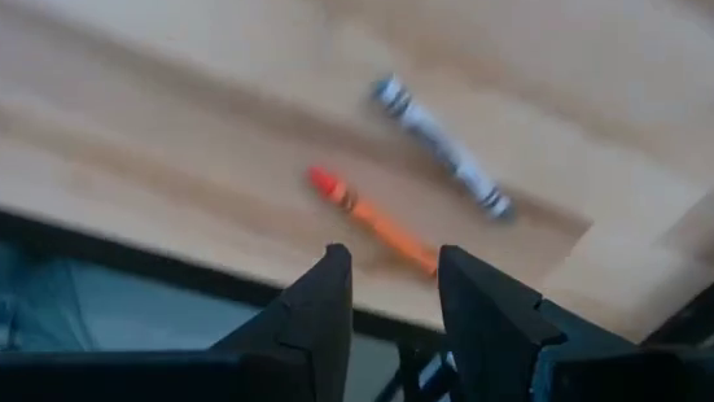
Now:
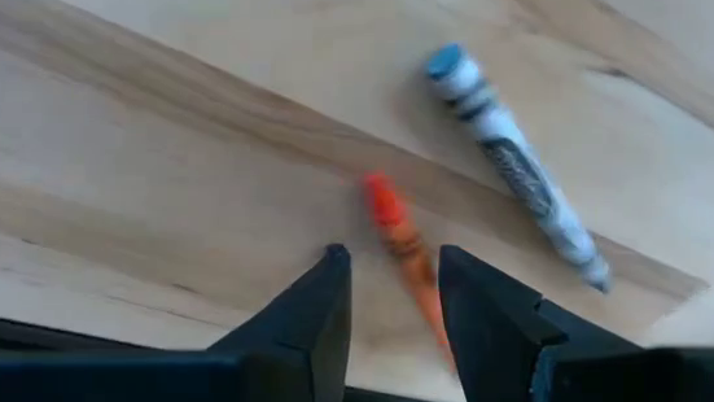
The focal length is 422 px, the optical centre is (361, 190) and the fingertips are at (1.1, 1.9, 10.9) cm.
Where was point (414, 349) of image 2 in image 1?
[383, 275]
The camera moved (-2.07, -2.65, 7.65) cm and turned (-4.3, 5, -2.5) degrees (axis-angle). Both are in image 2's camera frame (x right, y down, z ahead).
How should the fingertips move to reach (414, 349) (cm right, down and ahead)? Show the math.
Match in image 1: (383, 275)
Lens distortion: small
Without the rotation = (383, 275) rotated by (4.3, -5, 2.5) degrees = (343, 243)
Disparity in y = 243 - 349 = -106 px
Pixels from centre = 243 - 190 = 53 px
Depth = (focal length * move down - pixels from centre * move ahead) / disparity = (422 * (-2.65) - 53 * 7.65) / (-106) = (-1118.3 - 405.45) / (-106) = -1523.75 / (-106) = 14.4 cm
Right of the camera = (x - centre x) * depth / focal length = (414 - 361) * 14.4 / 422 = 1.8 cm
Down from the camera = (y - centre y) * depth / focal length = (349 - 190) * 14.4 / 422 = 5.4 cm
From the fingertips = (right, down, depth) - fingertips = (1.8, 5.4, 14.4) - (1.1, 1.9, 10.9) = (0.7, 3.5, 3.5) cm
Between the fingers? no
